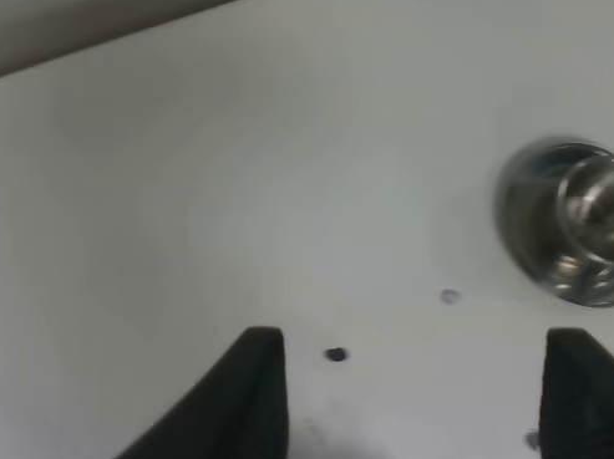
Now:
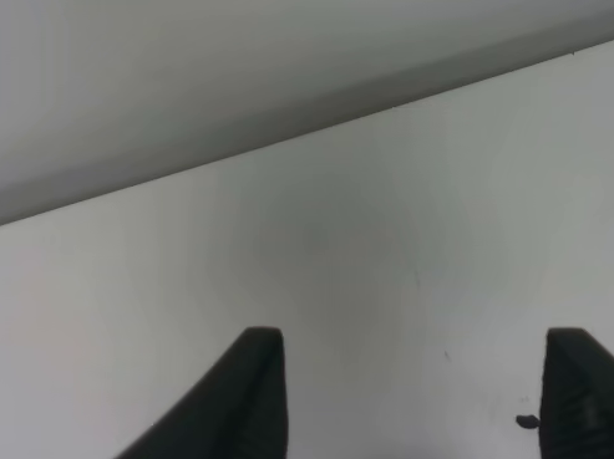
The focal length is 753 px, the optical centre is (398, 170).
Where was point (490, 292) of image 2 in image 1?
[289, 219]
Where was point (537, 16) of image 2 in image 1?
out of view
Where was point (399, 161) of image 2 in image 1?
[183, 70]
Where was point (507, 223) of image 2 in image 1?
[307, 142]
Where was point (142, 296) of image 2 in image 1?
out of view
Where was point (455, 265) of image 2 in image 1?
[251, 191]
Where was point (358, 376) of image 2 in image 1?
[143, 320]
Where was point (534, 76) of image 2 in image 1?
out of view
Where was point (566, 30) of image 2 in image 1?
out of view
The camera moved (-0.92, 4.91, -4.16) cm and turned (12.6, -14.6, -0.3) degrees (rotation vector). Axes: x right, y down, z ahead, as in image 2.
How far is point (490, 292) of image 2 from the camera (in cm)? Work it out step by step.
Match in image 1: (289, 219)
Lens distortion: small
Corrected for the turn = (289, 219) rotated by (-12.6, 14.6, 0.3) degrees = (482, 391)
Disparity in y = 391 - 292 = 99 px
Pixels from centre = 391 - 170 = 221 px
Depth = (focal length * move down - pixels from centre * move ahead) / disparity = (753 * 4.91 - 221 * (-4.16)) / 99 = (3697.23 - (-919.36)) / 99 = 4616.59 / 99 = 46.6 cm
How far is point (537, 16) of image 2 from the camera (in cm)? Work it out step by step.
Match in image 1: out of view, so can't triangulate
Depth by eye ≈ 56.5 cm
